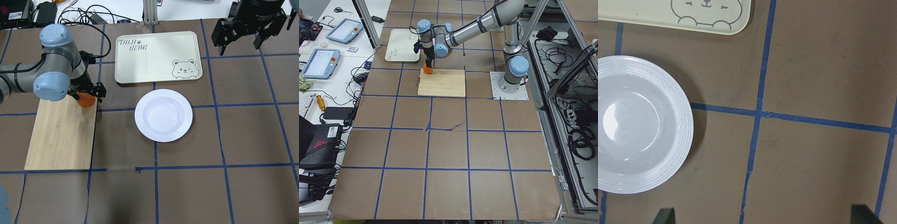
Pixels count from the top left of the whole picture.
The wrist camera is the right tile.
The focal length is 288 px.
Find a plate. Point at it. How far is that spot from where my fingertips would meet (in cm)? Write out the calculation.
Where the fingertips would meet: pixel (761, 212), depth ~ 16.0 cm
Plate: pixel (623, 124), depth ~ 48.2 cm
Ahead = object depth - fingertip depth = 48.2 - 16.0 = 32.2 cm
Right of the fingertips ~ -20.6 cm
Down from the fingertips ~ -3.1 cm
Straight-line distance = sqrt(ahead**2 + right**2 + down**2) = sqrt(32.2**2 + (-20.6)**2 + (-3.1)**2) = 38.4 cm
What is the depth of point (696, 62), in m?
0.480
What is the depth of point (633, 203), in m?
0.505
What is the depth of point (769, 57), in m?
0.482
